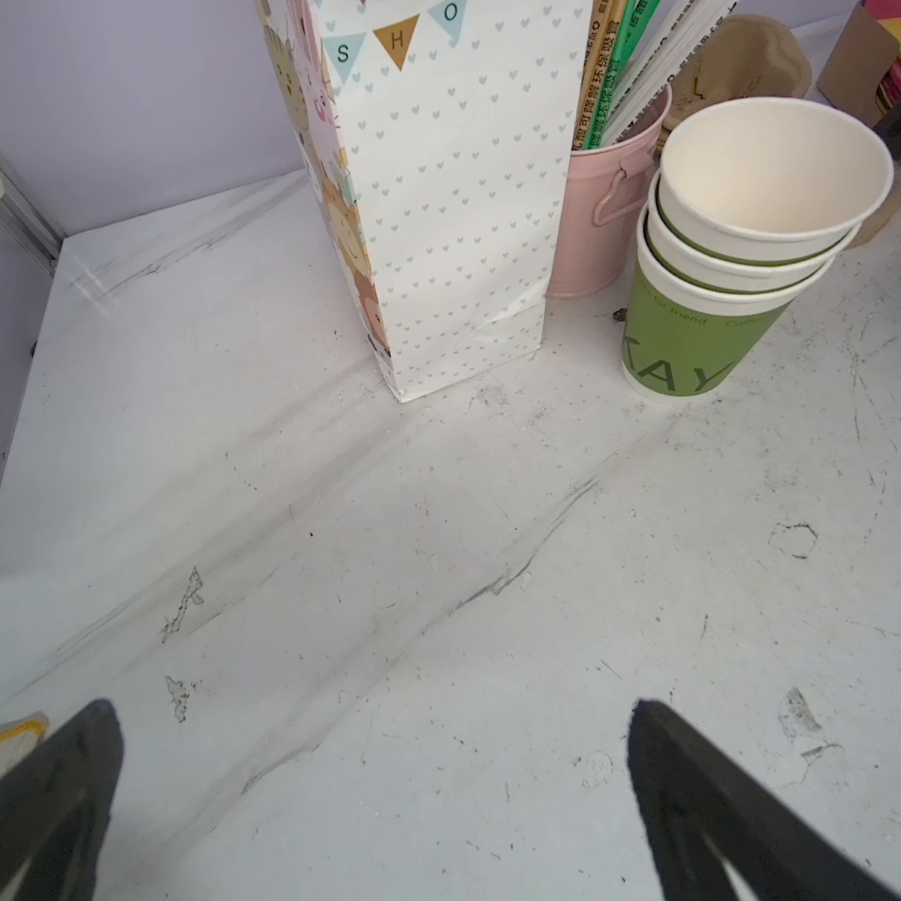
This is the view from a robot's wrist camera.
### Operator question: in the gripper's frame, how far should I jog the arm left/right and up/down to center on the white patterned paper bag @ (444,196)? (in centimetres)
To line the gripper up with the white patterned paper bag @ (444,196) in its own frame, it should move 3.6 centimetres right and 7.8 centimetres up.

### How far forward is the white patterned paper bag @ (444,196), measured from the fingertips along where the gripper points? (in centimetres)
Around 21.5 centimetres to go.

